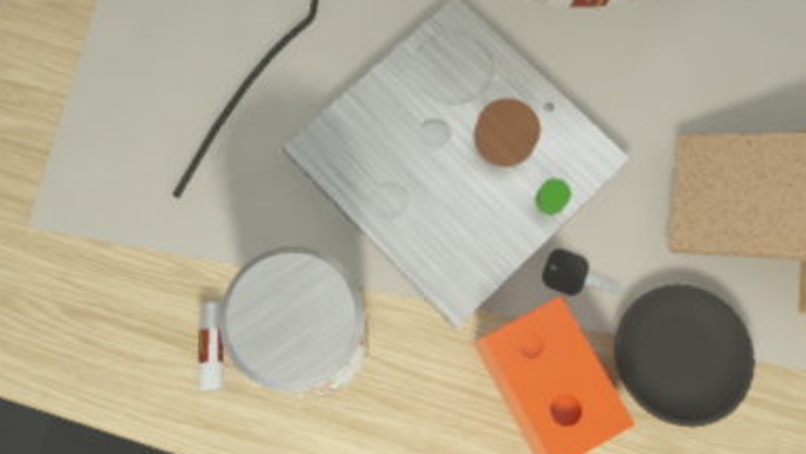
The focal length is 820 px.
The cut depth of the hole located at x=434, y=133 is 0.7 cm.
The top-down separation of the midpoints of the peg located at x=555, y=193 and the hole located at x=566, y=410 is 12.3 cm.
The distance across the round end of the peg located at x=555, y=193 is 1.9 cm.
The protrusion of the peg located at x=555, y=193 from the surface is 1.6 cm.
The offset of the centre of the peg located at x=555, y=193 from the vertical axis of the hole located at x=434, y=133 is 8.1 cm.
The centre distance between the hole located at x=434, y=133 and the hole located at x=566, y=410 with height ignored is 17.7 cm.
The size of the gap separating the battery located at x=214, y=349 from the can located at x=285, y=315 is 2.0 cm.
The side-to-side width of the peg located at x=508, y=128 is 3.9 cm.
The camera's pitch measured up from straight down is 13 degrees.
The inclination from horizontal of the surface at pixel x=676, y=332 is 0 degrees.
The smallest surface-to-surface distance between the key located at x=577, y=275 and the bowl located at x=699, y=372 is 1.3 cm.
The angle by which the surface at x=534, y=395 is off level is 0 degrees.
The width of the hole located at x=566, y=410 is 1.7 cm.
